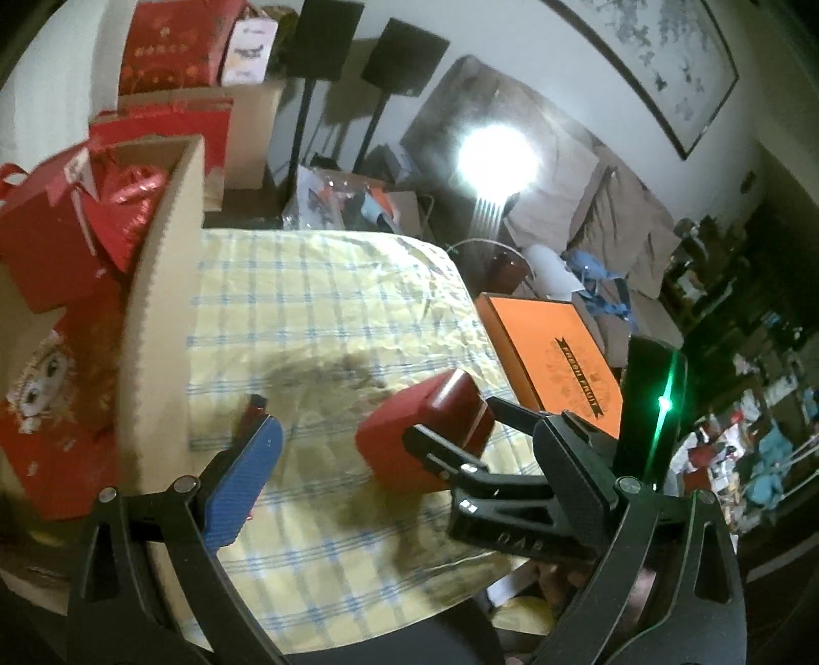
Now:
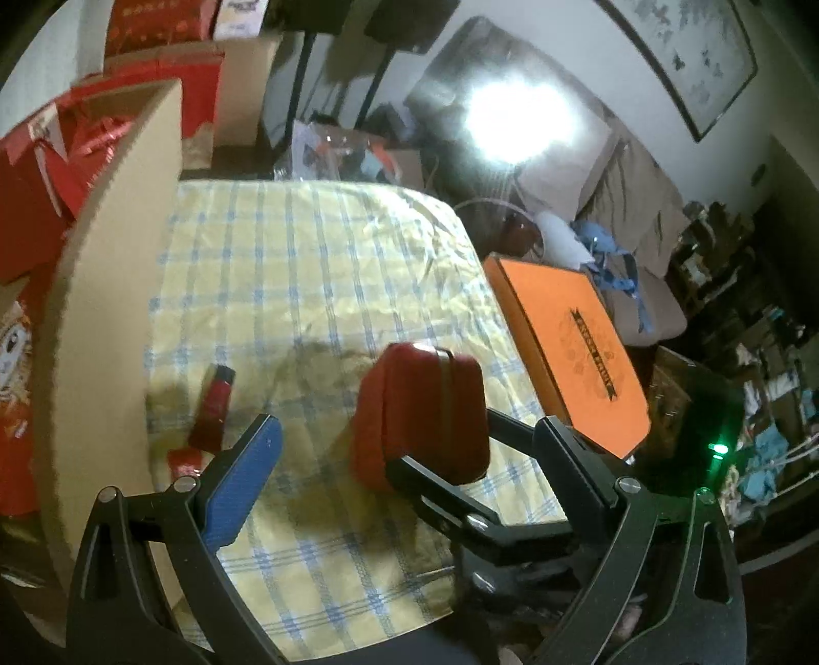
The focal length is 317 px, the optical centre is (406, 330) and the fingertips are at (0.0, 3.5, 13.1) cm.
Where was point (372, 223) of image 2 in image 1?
[376, 270]
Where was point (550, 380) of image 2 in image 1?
[537, 403]
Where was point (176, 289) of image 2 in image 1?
[210, 328]
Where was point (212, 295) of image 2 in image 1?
[242, 335]
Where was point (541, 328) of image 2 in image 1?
[528, 357]
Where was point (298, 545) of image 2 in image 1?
[323, 543]
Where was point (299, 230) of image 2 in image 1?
[313, 277]
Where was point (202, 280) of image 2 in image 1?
[232, 321]
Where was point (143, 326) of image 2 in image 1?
[182, 360]
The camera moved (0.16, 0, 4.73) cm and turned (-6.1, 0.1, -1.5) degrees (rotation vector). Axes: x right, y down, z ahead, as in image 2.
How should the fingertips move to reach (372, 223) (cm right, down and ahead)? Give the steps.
In image 1: (376, 270)
Lens distortion: too large to triangulate
Estimated depth ≈ 32.1 cm
Right of the camera ≈ -3.6 cm
Down from the camera ≈ -11.4 cm
From the fingertips = (right, down, depth) − fingertips = (-3.6, -11.4, 32.1) − (0.0, 3.5, 13.1) = (-3.6, -14.9, 19.0) cm
Would closing now pinch that exact spot? no
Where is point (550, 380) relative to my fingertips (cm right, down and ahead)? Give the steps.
In image 1: (537, 403)
Lens distortion: small
Without the rotation = (537, 403) rotated by (6.1, -0.1, 1.5) degrees = (532, 371)
Disparity in x = 532 − 550 = -18 px
Pixels from centre = 532 − 406 = 126 px
Depth = (focal length × move right − pixels from centre × move ahead) / disparity = (317 × 0.16 − 126 × 4.73) / (-18) = (50.72 − 595.98) / (-18) = -545.26 / (-18) = 30.3 cm
Right of the camera ≈ 15.0 cm
Down from the camera ≈ 5.2 cm
From the fingertips = (right, down, depth) − fingertips = (15.0, 5.2, 30.3) − (0.0, 3.5, 13.1) = (15.0, 1.7, 17.2) cm
Would closing now pinch that exact spot? no
